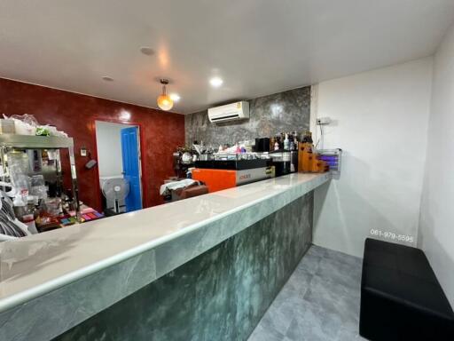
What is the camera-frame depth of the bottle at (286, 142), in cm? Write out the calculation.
Opposite edges: (286, 133), (286, 150)
Actual span across the line of sight ≈ 23.3 cm
Apparent span = 150 − 133 = 17 px
Focal length ≈ 190 px
Depth = focal length × actual span ÷ apparent span = 190 × 23.3 ÷ 17 = 260.4 cm
